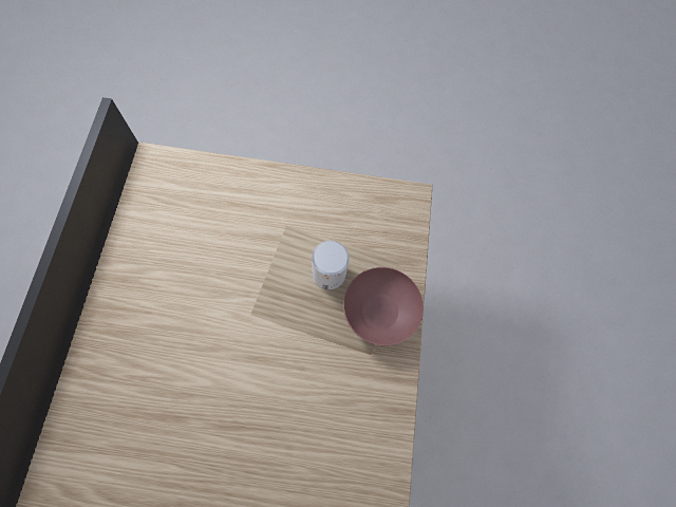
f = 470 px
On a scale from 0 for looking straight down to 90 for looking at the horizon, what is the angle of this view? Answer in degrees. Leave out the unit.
21

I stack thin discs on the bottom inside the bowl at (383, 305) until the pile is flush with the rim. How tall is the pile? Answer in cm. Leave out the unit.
5.1

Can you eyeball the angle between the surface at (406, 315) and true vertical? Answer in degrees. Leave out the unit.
54

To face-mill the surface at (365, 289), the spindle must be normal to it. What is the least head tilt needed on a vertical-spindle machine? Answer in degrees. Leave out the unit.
36

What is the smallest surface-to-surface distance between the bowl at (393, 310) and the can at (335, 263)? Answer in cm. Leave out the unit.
1.9

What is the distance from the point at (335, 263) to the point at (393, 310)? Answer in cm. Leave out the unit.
18.1

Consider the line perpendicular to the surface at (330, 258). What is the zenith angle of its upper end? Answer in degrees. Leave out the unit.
0

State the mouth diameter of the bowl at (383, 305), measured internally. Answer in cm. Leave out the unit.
16.2

